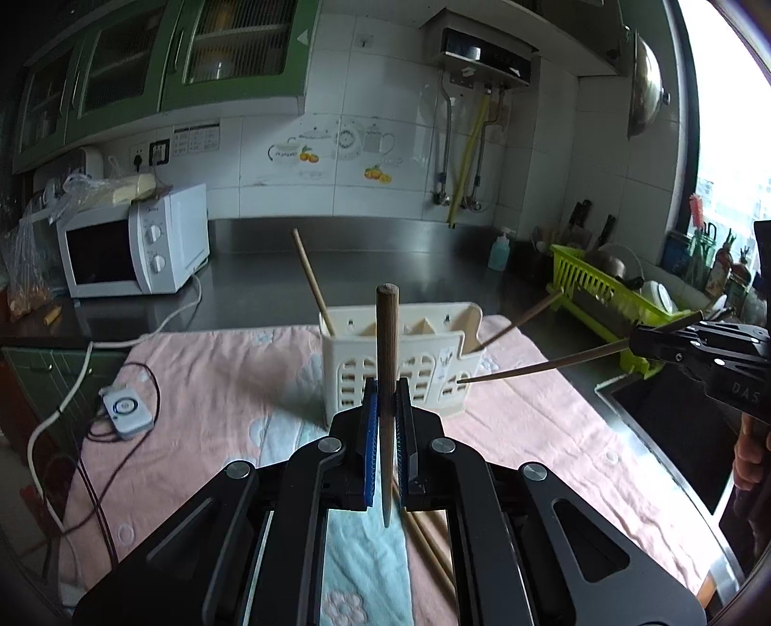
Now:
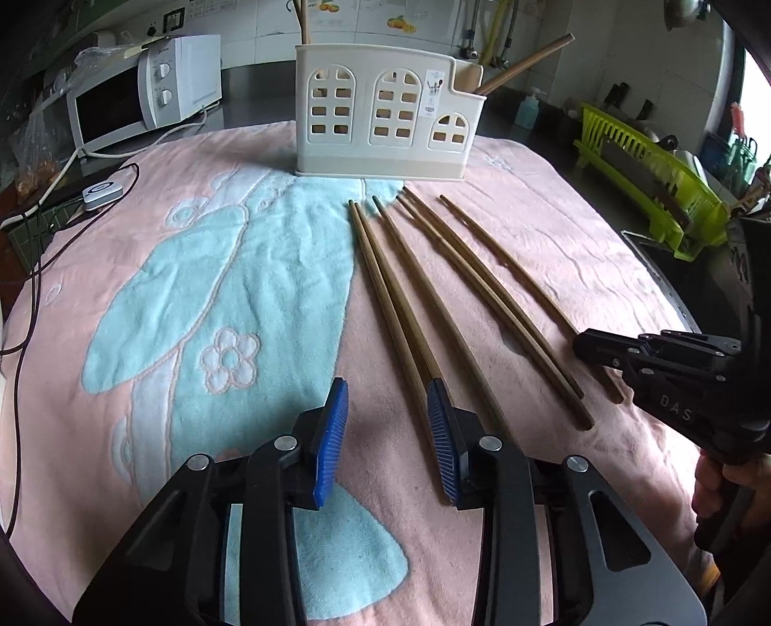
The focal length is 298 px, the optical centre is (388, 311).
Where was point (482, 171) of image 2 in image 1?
[476, 389]
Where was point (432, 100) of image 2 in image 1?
[443, 370]
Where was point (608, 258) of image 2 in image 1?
[582, 449]
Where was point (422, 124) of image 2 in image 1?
[434, 388]
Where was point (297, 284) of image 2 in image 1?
[371, 556]
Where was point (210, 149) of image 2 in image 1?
[225, 368]
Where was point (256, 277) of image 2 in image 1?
[340, 554]
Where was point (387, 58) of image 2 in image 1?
[407, 347]
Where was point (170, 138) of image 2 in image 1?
[173, 325]
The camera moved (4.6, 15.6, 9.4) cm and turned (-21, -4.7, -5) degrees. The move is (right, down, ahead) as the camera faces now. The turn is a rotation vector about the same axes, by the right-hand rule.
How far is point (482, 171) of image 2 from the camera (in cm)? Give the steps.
Same point in image 1: (476, 389)
Lens distortion: too large to triangulate
Estimated depth ≈ 35.0 cm
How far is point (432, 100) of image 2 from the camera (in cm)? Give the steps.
Same point in image 1: (443, 370)
Lens distortion: too large to triangulate
Estimated depth ≈ 23.4 cm
